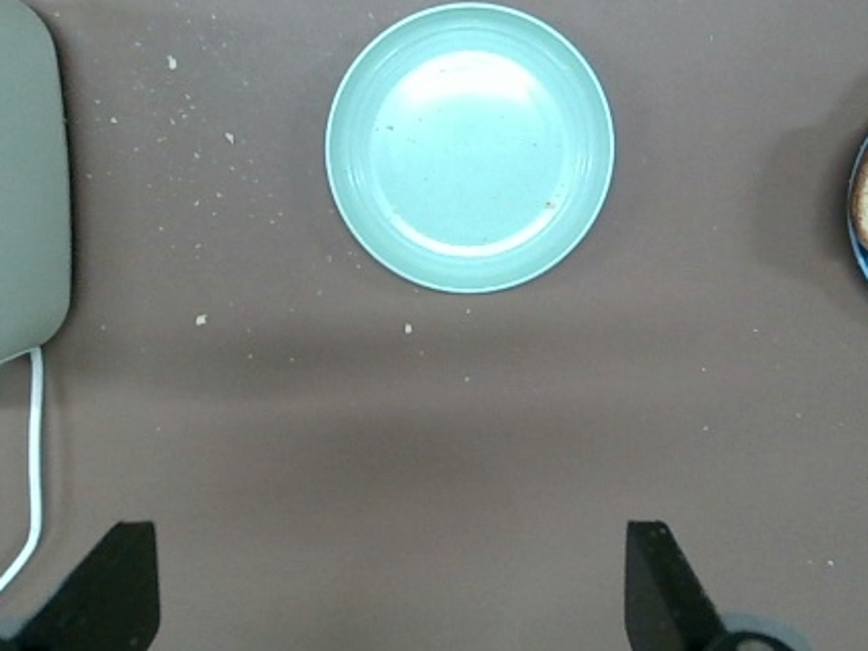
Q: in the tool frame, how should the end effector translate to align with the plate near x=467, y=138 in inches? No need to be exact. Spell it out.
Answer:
Right by one inch, up by four inches
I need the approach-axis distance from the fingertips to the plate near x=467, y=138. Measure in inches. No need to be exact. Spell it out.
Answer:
Sixteen inches
